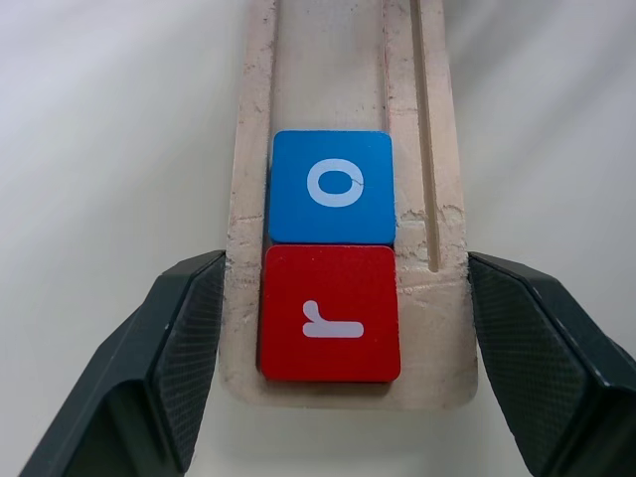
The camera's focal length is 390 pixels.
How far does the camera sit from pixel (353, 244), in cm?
Depth: 9.7 centimetres.

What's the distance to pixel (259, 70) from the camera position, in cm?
Maybe 12.0 centimetres.

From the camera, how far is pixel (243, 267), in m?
0.099 metres.

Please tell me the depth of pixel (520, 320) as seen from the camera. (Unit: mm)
Close to 74 millimetres.

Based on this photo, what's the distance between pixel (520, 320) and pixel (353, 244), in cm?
Around 4.0 centimetres.

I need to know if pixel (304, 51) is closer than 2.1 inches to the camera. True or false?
False

